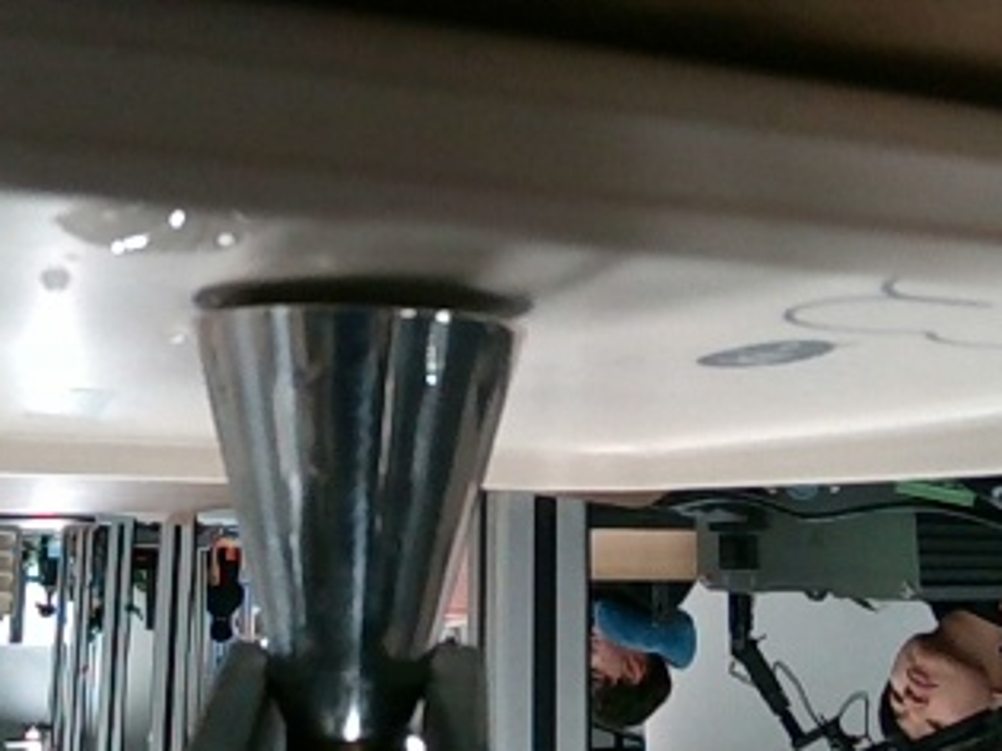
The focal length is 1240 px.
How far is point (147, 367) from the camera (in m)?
0.209
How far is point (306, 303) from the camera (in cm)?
14.1
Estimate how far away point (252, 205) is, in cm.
7.2
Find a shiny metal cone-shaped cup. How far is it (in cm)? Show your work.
Position in the image: (357, 402)
Edges: (347, 740), (359, 291)
Apparent span = √((359 − 347)² + (740 − 291)²) = 449 px
True span ≈ 5.0 cm
Depth = focal length × true span / apparent span = 1240 × 5.0 / 449 = 13.8 cm
